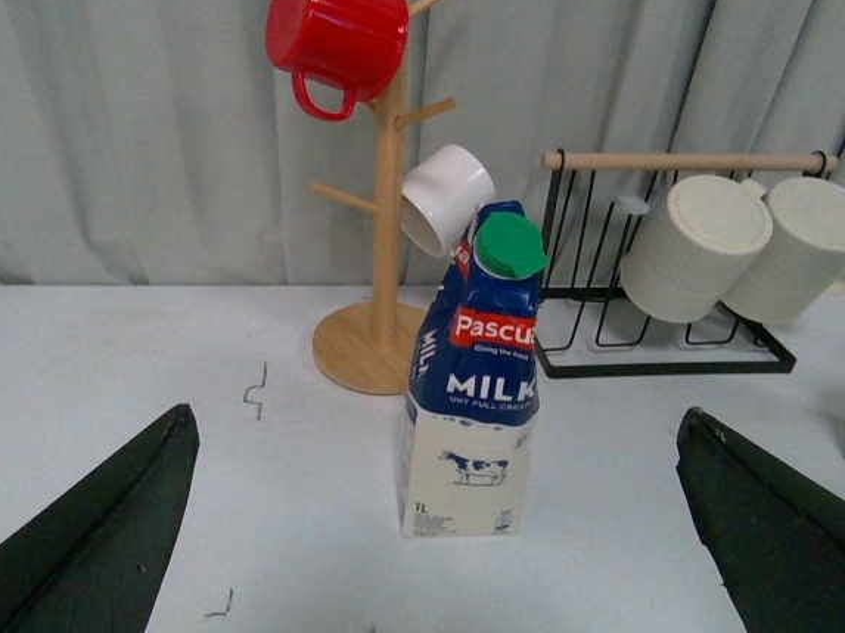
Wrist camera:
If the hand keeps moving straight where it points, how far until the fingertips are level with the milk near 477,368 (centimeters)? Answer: 14.9 centimeters
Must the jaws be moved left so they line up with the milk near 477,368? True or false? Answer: false
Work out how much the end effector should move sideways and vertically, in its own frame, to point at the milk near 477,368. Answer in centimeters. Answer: right 4.1 centimeters; down 10.6 centimeters
